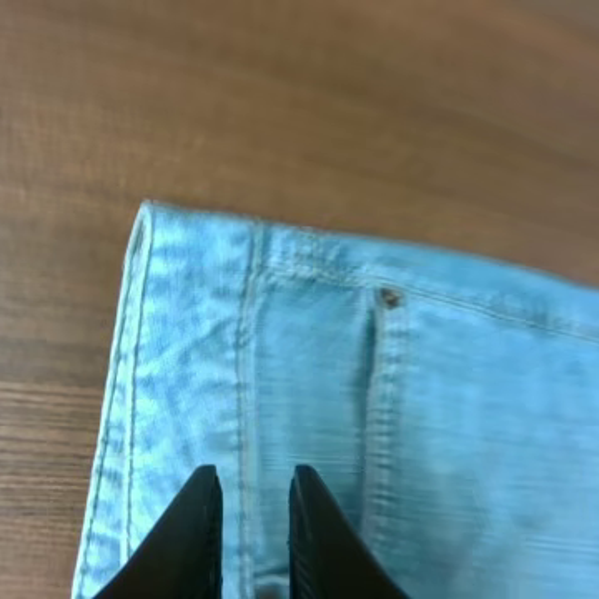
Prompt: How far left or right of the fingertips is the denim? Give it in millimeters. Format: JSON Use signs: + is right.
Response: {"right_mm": 117}

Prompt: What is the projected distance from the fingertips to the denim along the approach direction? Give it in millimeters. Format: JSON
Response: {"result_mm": 110}

